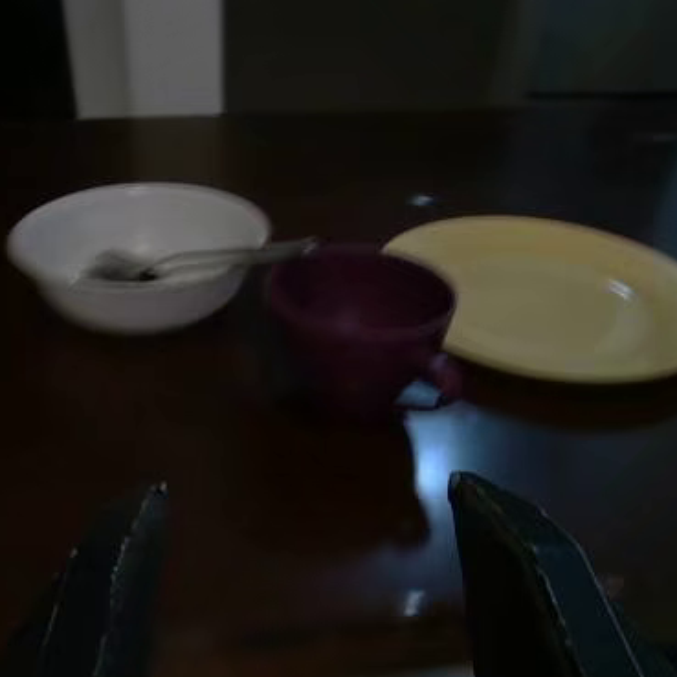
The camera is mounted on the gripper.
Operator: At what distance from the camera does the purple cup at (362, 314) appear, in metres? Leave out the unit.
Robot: 0.402
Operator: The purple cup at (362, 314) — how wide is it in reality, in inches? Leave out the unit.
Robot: 3.0
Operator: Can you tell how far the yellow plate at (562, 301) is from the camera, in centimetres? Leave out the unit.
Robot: 47.0
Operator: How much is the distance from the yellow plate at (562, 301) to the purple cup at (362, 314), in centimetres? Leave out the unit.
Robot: 15.4
